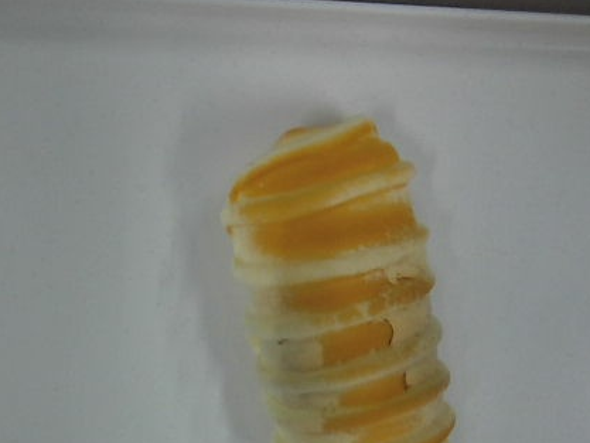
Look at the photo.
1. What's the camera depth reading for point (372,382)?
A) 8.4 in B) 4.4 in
A
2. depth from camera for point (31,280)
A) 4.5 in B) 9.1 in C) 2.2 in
B
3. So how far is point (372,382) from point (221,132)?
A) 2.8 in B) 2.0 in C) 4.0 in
C
